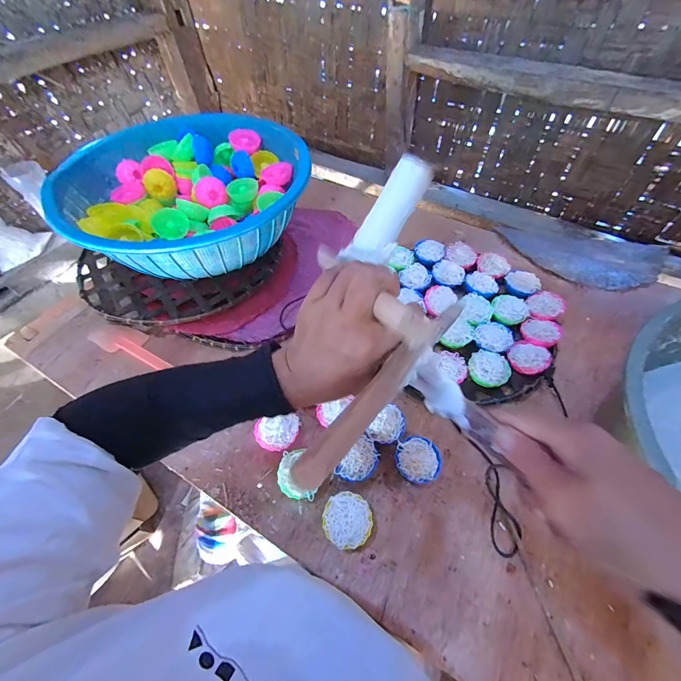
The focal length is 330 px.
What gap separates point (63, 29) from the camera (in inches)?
29.72

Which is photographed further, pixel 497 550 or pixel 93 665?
pixel 497 550

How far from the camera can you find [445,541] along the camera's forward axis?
0.422 metres

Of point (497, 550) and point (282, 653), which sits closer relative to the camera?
point (282, 653)

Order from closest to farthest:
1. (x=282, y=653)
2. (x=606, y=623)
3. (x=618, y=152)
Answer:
(x=282, y=653) < (x=606, y=623) < (x=618, y=152)

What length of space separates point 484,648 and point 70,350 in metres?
0.736

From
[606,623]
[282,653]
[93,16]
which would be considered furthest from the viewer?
[93,16]

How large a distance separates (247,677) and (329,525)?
0.674 feet

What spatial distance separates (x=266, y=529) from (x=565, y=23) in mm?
977

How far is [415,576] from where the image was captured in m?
0.401

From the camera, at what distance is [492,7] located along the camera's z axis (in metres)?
0.647

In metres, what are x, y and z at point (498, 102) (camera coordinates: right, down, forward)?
(0.345, -0.520, 0.725)

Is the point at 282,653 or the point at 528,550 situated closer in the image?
the point at 282,653

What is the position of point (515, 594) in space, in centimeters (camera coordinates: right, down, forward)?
(20.6, 30.0, 39.2)

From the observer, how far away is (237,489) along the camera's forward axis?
45.3 cm

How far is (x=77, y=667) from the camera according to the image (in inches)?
6.67

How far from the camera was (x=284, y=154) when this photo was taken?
65.1 cm

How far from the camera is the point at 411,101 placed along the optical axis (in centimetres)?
75.8

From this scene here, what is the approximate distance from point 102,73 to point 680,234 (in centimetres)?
139.0

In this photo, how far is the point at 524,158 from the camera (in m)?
0.760

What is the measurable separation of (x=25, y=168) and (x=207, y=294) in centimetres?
60.9

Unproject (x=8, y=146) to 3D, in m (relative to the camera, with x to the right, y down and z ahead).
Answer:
(-0.763, -0.446, 0.764)

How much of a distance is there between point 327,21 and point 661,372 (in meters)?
0.967
